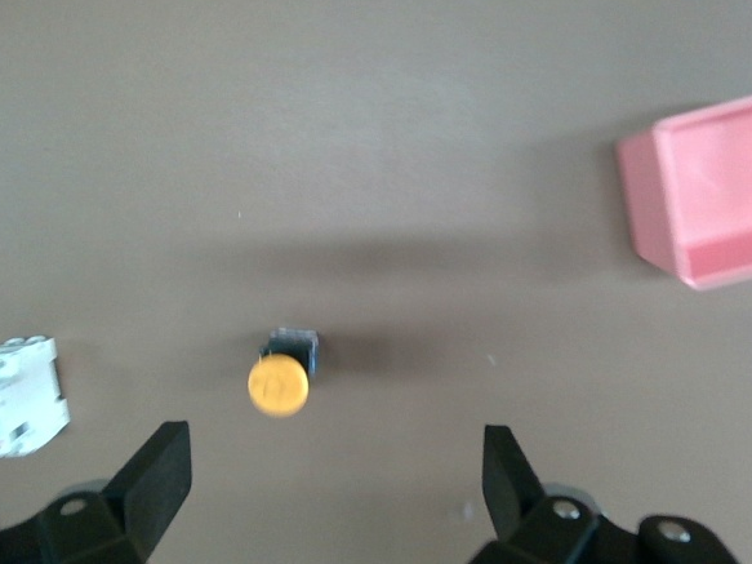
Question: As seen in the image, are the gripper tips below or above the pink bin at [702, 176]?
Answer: below

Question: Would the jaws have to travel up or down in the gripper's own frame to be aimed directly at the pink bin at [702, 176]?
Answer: up

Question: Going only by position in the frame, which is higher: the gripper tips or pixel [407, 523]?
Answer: the gripper tips

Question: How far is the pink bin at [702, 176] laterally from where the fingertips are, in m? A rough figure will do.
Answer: right 0.26 m

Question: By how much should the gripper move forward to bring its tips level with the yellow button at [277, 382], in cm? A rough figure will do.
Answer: 15 cm

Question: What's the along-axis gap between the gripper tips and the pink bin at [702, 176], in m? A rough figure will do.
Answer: 0.22 m

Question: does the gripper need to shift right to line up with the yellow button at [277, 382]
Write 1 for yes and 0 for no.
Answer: 0

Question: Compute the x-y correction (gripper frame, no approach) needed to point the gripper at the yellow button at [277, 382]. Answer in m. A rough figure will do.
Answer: left 0.05 m and down 0.04 m

